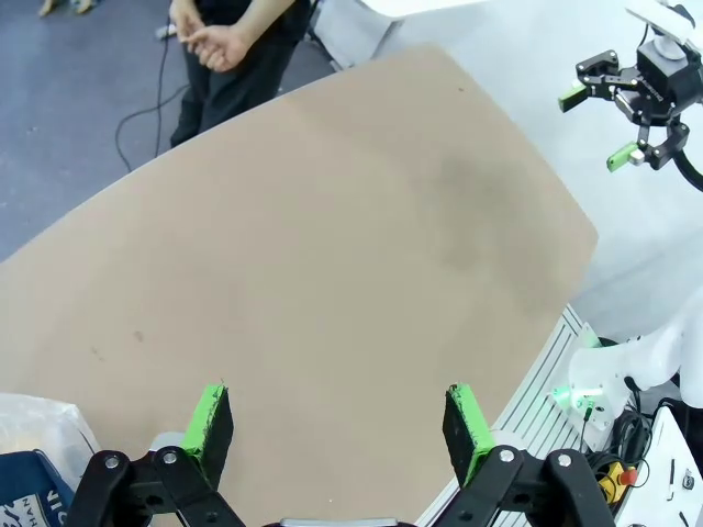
Question: How far is the spot at 115,141 from where the picture was taken?
Answer: 134.5 centimetres

Question: Depth estimate for the spot at 492,334, please.
Answer: 59.9 centimetres

Question: How far apart are the spot at 517,243 and the spot at 220,361 in real space, point to point?
Answer: 54.2 centimetres

Question: Say the depth of the spot at 517,243.
Answer: 68.6 centimetres

